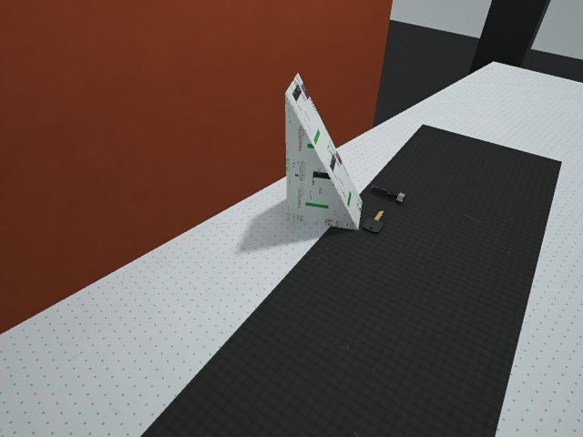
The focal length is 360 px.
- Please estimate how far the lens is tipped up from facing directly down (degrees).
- Roughly 49 deg.
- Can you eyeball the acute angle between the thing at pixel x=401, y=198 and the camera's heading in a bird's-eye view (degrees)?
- Roughly 56 deg.
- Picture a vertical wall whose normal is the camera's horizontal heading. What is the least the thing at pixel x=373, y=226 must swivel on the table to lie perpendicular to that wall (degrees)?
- Roughly 33 deg.
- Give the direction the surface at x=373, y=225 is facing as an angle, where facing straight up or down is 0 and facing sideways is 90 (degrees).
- Roughly 1 deg.
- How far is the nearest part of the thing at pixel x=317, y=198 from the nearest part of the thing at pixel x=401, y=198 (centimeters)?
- Roughly 2.7 centimetres.
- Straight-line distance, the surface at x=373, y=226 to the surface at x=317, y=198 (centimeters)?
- Roughly 8.5 centimetres.
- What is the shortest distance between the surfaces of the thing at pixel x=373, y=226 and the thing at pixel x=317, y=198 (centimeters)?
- Roughly 0.5 centimetres.
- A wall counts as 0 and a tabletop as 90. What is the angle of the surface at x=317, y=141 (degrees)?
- Roughly 29 deg.
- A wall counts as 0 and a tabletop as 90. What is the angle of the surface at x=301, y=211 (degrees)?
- Roughly 0 deg.
